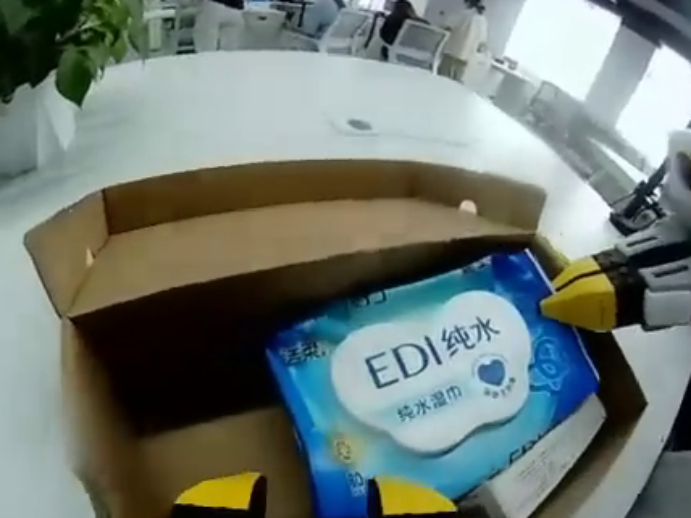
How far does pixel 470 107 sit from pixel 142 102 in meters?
0.788

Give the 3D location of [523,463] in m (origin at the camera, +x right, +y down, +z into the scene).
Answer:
(0.091, 0.095, 0.128)

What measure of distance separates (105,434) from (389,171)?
1.038 ft

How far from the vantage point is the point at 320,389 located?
14.4cm

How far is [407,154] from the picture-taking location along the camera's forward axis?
0.472 m

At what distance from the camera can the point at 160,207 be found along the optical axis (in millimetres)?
239

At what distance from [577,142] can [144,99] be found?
300.6 cm

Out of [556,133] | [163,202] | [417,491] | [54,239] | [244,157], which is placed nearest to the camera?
[417,491]

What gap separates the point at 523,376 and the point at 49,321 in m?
0.314

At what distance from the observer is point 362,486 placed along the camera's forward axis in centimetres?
11.8

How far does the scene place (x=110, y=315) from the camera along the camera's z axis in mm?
111

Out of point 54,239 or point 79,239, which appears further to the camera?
point 79,239

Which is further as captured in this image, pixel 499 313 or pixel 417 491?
pixel 499 313

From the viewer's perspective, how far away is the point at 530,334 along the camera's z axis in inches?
6.57

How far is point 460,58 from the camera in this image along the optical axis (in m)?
2.836

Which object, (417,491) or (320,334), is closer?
(417,491)

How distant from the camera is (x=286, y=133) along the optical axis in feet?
1.428

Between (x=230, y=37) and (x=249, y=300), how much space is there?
276.2 centimetres

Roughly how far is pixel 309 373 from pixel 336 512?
0.065 m

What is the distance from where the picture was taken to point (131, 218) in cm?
22.8

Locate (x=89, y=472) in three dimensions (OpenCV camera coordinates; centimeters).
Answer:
(-8.3, 6.5, 7.0)

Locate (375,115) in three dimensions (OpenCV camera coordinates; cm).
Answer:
(5.5, -25.6, 56.3)

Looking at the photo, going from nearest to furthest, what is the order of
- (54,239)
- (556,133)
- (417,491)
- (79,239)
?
(417,491)
(54,239)
(79,239)
(556,133)
